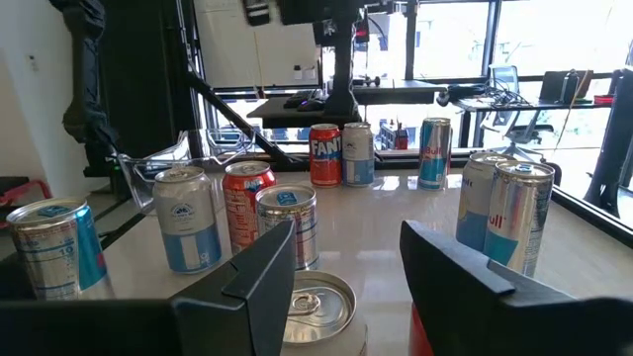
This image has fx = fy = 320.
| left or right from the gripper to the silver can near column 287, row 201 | left |
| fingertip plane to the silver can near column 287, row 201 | 15 centimetres |
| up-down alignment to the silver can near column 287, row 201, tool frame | 6 centimetres down |
